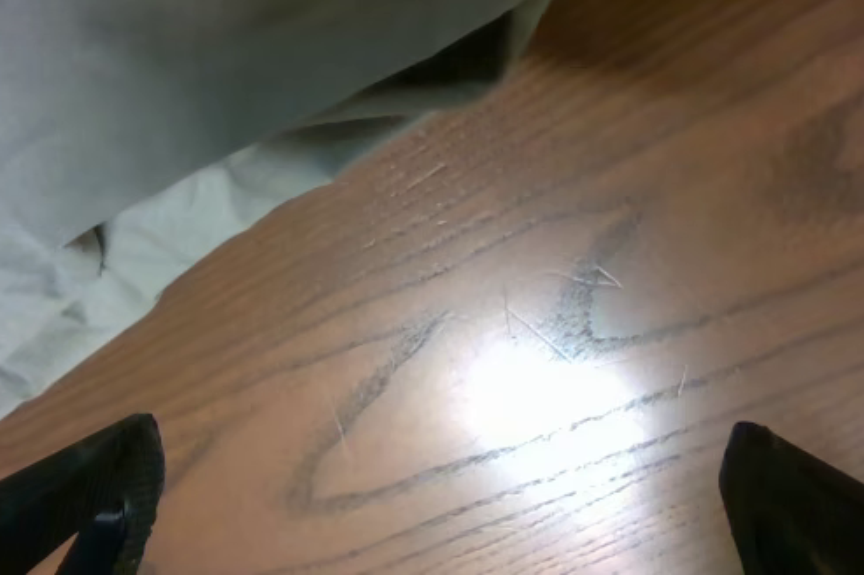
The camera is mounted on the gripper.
Q: How far apart sideways are the gripper tips and the cloth at (274, 34), and in what direction?
A: Should be 39 millimetres to the left.
Q: Up or down in my own frame, to aim at the cloth at (274, 34)?
A: Camera frame says up.
Q: Along the direction of approach, how far does the cloth at (274, 34) lie ahead of the tips?
A: 68 millimetres or so.
